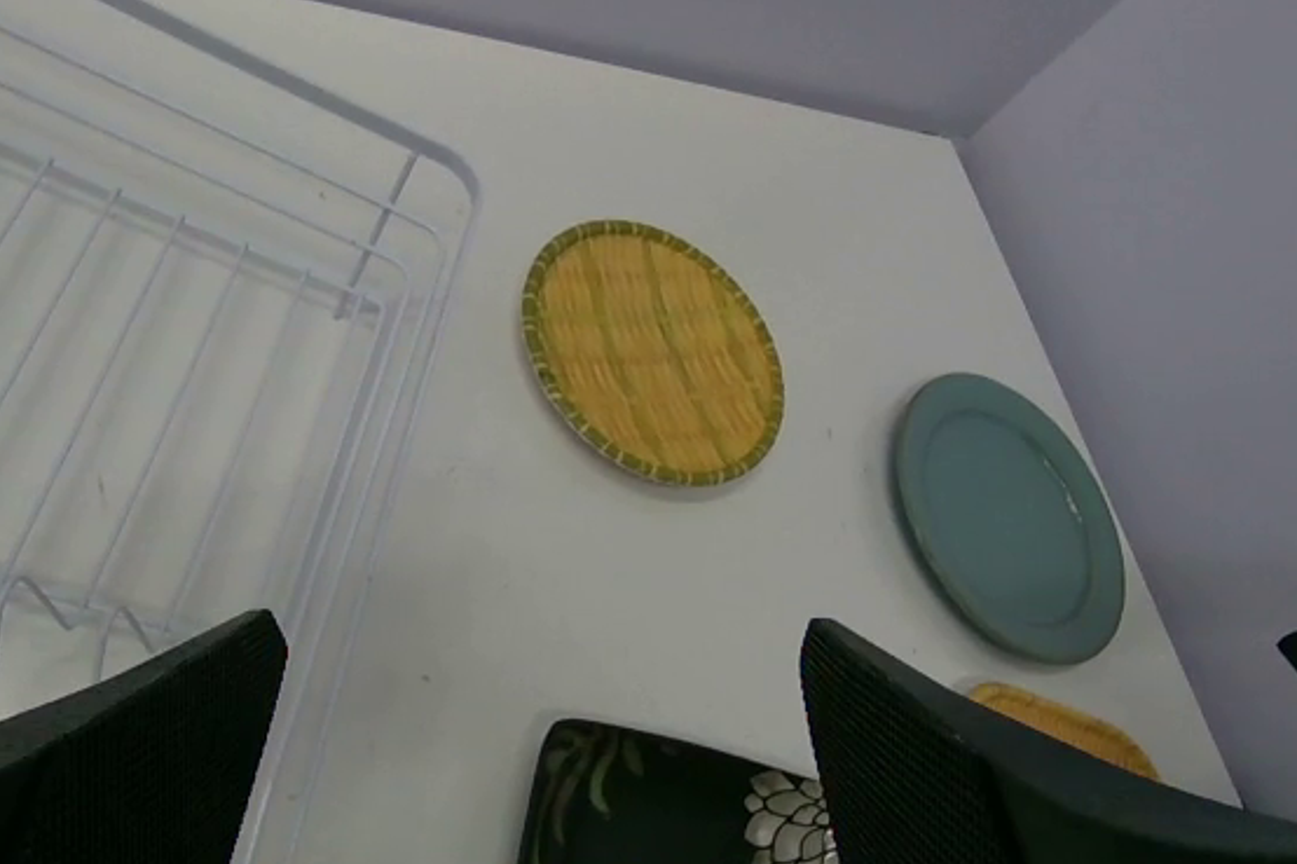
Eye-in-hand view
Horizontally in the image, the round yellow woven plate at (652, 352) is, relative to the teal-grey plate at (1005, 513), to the left.
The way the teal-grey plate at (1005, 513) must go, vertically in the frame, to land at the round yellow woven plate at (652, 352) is up.
